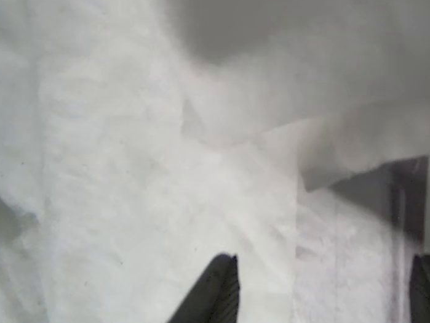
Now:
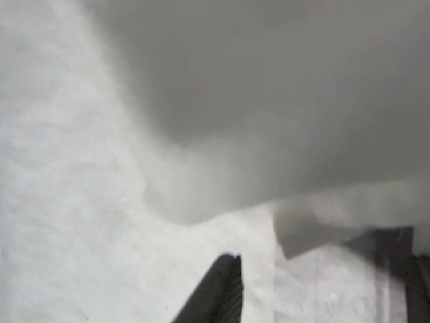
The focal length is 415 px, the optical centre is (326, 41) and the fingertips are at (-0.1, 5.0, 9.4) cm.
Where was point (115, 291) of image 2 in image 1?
[147, 235]
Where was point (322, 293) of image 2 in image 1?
[341, 227]
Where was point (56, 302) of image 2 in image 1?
[93, 248]
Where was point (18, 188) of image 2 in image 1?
[60, 140]
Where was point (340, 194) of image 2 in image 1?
[358, 121]
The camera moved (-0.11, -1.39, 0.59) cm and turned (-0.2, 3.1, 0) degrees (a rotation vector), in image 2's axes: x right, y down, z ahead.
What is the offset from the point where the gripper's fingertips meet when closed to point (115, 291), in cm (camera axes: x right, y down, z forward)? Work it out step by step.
Same point in image 1: (147, 235)
Lens distortion: small
Corrected for the turn = (147, 235) rotated by (0.2, -3.1, 0) degrees = (120, 238)
Shift in y = 238 - 291 = -53 px
Pixels from centre = 238 - 41 = 197 px
Depth = (focal length · move down - pixels from centre · move ahead) / shift = (415 · (-1.39) - 197 · 0.59) / (-53) = (-576.85 - 116.23) / (-53) = -693.08 / (-53) = 13.1 cm
Right of the camera ≈ -6.7 cm
Down from the camera ≈ 7.4 cm
From the fingertips = (right, down, depth) - fingertips = (-6.7, 7.4, 13.1) - (-0.1, 5.0, 9.4) = (-6.6, 2.4, 3.7) cm
Would closing now pinch that exact spot? no
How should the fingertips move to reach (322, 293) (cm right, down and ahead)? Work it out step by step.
Same point in image 1: (341, 227)
Lens distortion: small
Corrected for the turn = (341, 227) rotated by (0.2, -3.1, 0) degrees = (319, 225)
Shift in y = 225 - 293 = -68 px
Pixels from centre = 225 - 41 = 184 px
Depth = (focal length · move down - pixels from centre · move ahead) / shift = (415 · (-1.39) - 184 · 0.59) / (-68) = (-576.85 - 108.56) / (-68) = -685.41 / (-68) = 10.1 cm
Right of the camera ≈ -0.1 cm
Down from the camera ≈ 5.7 cm
From the fingertips = (right, down, depth) - fingertips = (-0.1, 5.7, 10.1) - (-0.1, 5.0, 9.4) = (0.0, 0.7, 0.7) cm
Would closing now pinch that exact spot? yes
